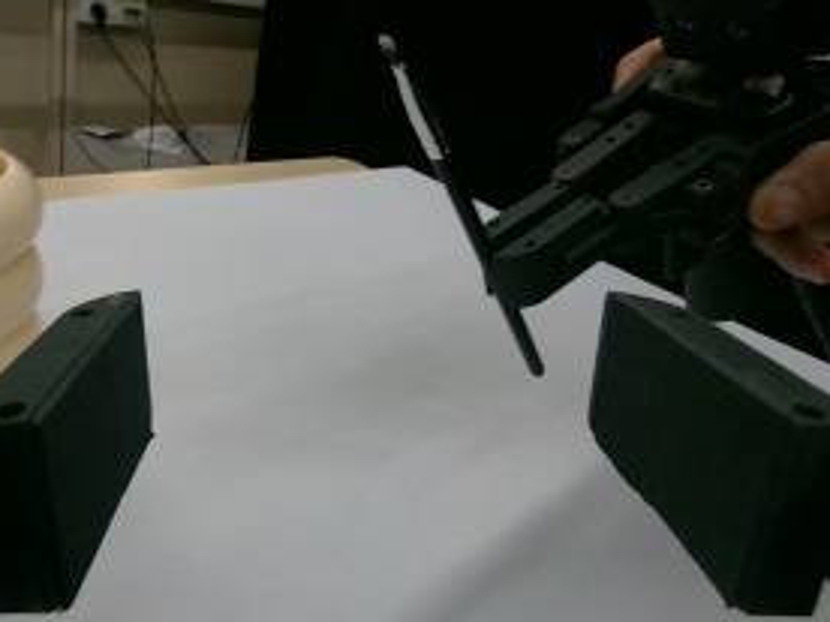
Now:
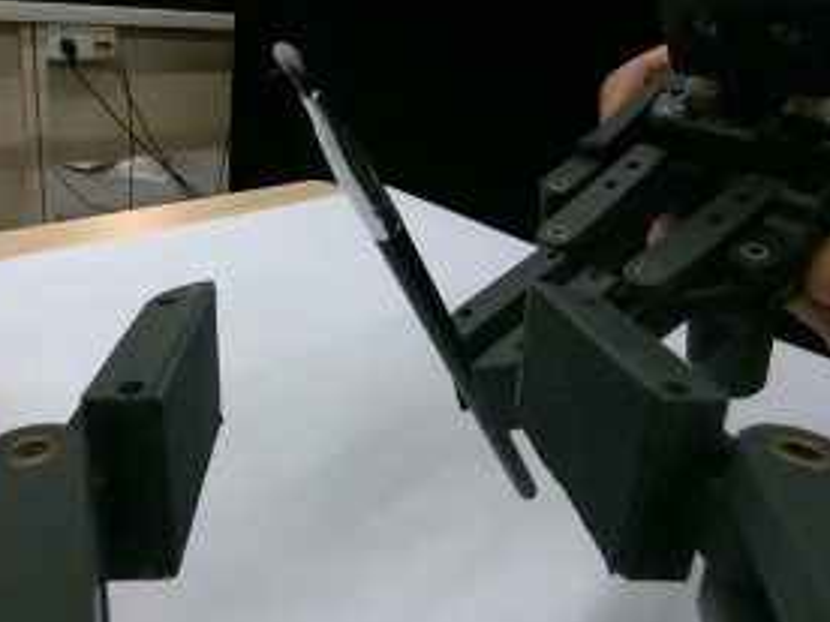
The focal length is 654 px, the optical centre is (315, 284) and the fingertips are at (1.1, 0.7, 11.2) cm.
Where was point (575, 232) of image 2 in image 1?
[579, 173]
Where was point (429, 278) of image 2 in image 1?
[467, 195]
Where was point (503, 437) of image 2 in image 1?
[516, 314]
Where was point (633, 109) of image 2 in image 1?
[636, 84]
